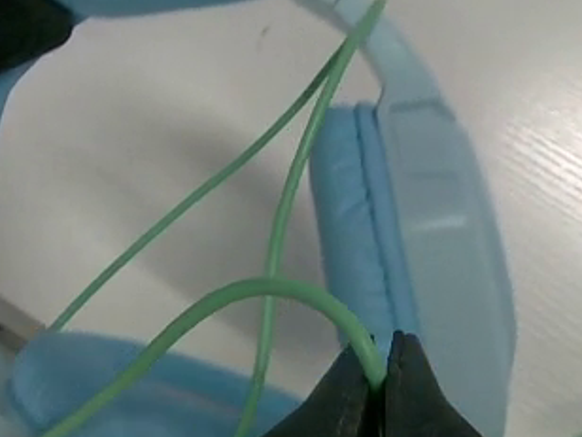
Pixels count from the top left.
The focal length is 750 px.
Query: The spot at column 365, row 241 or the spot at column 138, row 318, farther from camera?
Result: The spot at column 138, row 318.
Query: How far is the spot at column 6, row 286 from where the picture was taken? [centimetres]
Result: Around 40.9cm.
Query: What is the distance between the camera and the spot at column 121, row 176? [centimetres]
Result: Around 40.7cm.
